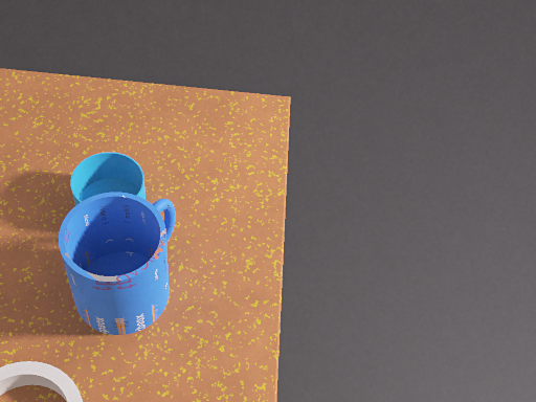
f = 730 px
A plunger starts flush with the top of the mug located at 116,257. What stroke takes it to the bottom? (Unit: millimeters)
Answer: Approximately 89 millimetres.
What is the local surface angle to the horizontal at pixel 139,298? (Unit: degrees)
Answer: Approximately 90°.
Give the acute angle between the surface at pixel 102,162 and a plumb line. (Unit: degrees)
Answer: Approximately 0°.
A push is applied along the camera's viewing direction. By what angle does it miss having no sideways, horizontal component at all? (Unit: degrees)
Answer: Approximately 35°.
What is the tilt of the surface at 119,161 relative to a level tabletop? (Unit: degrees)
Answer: Approximately 90°.
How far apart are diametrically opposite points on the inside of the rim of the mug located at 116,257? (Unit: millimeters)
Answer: Approximately 76 millimetres.
